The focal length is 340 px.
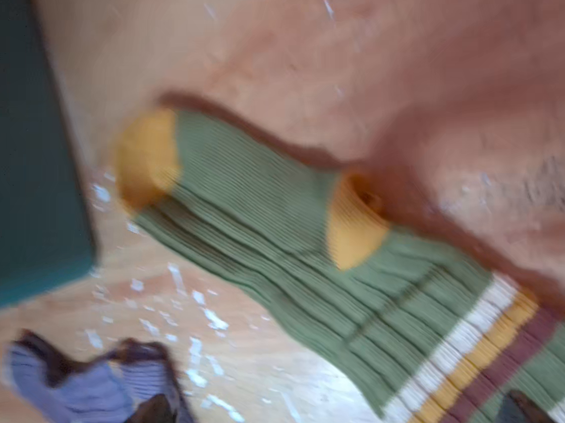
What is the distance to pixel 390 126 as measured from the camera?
150 mm

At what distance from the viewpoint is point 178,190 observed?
9.07 inches

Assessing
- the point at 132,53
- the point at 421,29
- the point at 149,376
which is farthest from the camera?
the point at 149,376

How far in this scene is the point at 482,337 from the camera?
0.137 meters

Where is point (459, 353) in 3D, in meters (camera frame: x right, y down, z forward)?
(0.079, 0.060, 0.141)

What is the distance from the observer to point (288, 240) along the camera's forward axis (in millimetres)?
186

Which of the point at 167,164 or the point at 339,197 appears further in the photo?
the point at 167,164

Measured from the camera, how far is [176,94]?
0.234 m

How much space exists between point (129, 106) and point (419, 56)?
0.687 feet

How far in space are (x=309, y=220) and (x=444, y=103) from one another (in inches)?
3.28

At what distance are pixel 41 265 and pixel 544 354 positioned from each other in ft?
1.066

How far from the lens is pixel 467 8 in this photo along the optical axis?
12.4cm

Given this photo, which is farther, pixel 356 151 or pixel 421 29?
pixel 356 151

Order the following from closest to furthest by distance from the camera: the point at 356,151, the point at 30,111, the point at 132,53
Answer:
the point at 356,151
the point at 132,53
the point at 30,111

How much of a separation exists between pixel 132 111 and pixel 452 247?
0.233m

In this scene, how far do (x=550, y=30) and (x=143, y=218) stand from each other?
228 millimetres

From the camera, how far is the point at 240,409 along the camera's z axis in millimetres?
242

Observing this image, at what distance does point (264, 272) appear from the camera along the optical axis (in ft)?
0.647

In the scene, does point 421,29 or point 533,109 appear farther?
point 421,29

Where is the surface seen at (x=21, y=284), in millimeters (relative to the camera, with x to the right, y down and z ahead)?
(-182, 49, 275)

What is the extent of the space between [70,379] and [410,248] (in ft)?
1.179

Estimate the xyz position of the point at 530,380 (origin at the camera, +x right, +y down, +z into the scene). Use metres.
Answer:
(0.103, 0.066, 0.125)

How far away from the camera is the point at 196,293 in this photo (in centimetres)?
25.1
